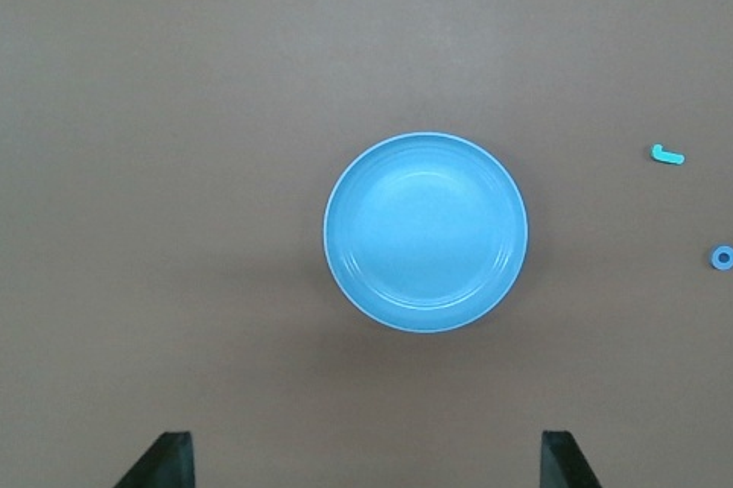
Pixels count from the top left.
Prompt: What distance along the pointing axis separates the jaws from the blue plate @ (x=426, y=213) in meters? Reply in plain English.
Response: 0.427 m in the pointing direction.

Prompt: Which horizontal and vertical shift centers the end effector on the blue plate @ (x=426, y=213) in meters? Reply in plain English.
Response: Go 0.030 m right and 0.032 m up.

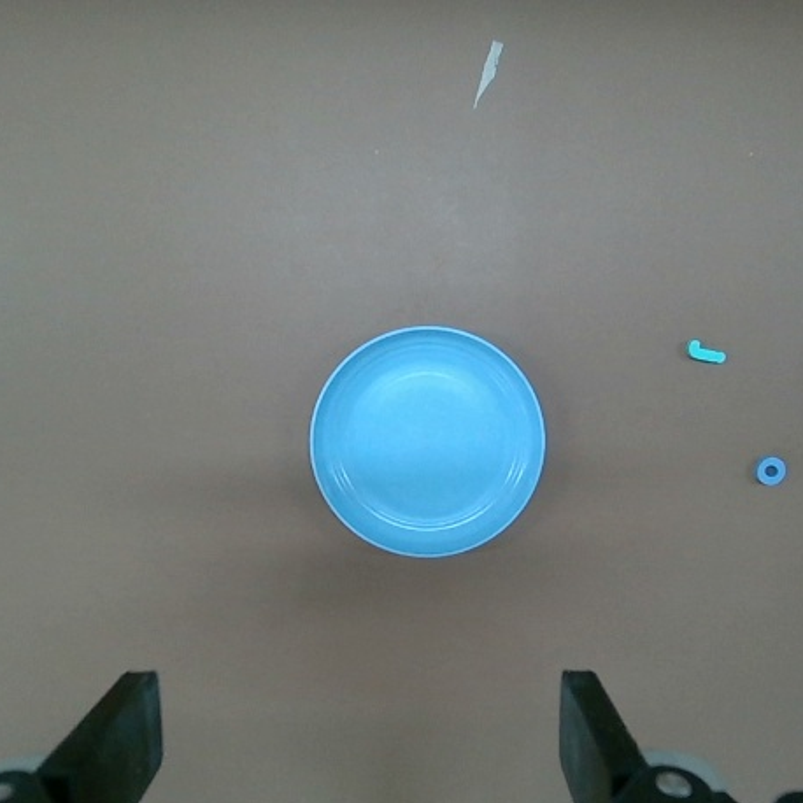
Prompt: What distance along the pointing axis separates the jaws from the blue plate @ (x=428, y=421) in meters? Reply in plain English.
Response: 0.427 m in the pointing direction.

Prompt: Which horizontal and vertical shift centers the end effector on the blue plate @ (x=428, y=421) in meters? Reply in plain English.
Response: Go 0.030 m right and 0.031 m up.

